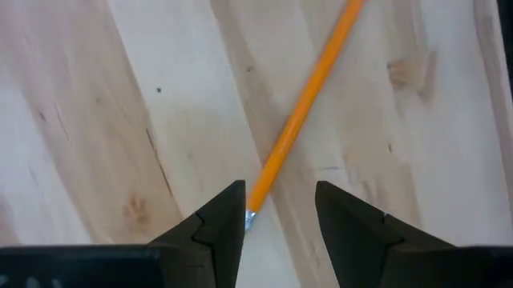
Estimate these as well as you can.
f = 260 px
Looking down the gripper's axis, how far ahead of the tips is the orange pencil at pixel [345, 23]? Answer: About 6.2 cm.
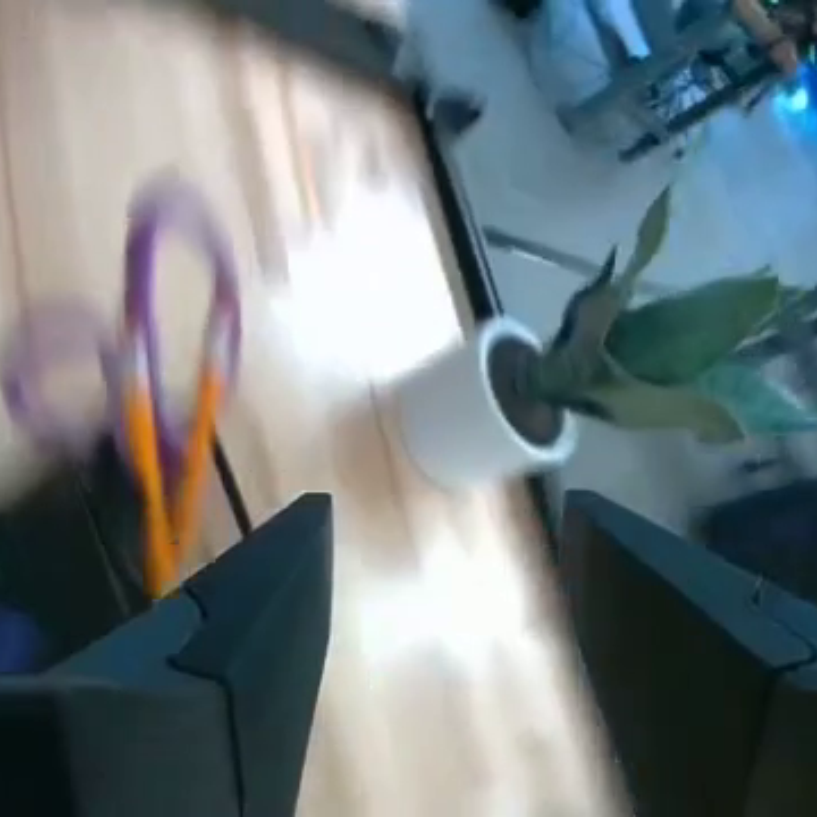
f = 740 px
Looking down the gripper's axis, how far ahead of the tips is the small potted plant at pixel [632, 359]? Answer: About 29.1 cm.
